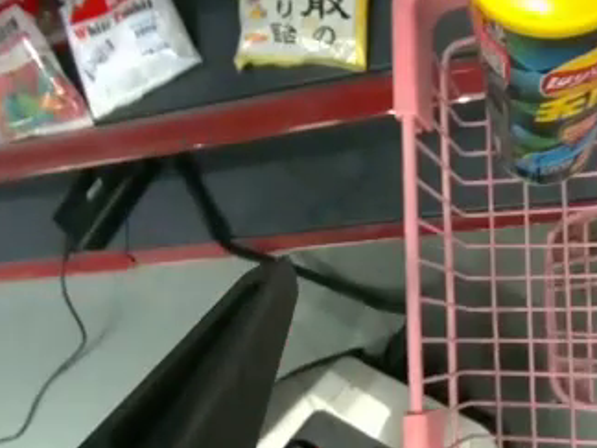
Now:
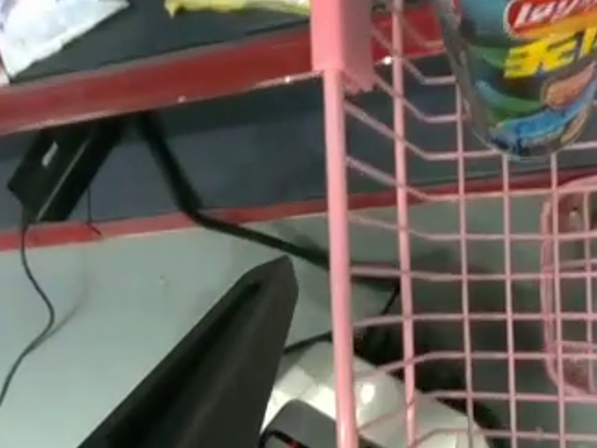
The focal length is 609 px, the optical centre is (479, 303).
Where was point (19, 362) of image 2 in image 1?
[49, 383]
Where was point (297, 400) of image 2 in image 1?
[323, 411]
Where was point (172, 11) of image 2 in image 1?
[240, 67]
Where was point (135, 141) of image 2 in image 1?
[172, 177]
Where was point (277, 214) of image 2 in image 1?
[300, 243]
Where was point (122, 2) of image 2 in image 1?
[197, 59]
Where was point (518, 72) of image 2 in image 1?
[544, 119]
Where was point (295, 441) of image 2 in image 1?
out of view
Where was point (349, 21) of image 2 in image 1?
[418, 82]
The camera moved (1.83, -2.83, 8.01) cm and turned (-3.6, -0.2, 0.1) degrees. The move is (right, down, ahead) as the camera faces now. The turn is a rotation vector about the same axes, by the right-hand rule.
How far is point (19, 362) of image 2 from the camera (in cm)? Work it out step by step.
Same point in image 1: (49, 383)
Lens distortion: small
Without the rotation = (49, 383) rotated by (3.6, 0.2, -0.1) degrees = (55, 345)
Parallax in x = 55 - 19 = 36 px
Pixels from centre = 55 - 479 = -424 px
Depth = (focal length * move right - pixels from centre * move ahead) / parallax = (609 * 1.83 - (-424) * 8.01) / 36 = (1114.47 - (-3396.24)) / 36 = 4510.71 / 36 = 125.3 cm
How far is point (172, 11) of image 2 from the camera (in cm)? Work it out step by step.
Same point in image 1: (240, 67)
Lens distortion: small
Without the rotation = (240, 67) rotated by (3.6, 0.2, -0.1) degrees = (236, 23)
Parallax in x = 236 - 172 = 64 px
Pixels from centre = 236 - 479 = -243 px
Depth = (focal length * move right - pixels from centre * move ahead) / parallax = (609 * 1.83 - (-243) * 8.01) / 64 = (1114.47 - (-1946.43)) / 64 = 3060.9 / 64 = 47.8 cm
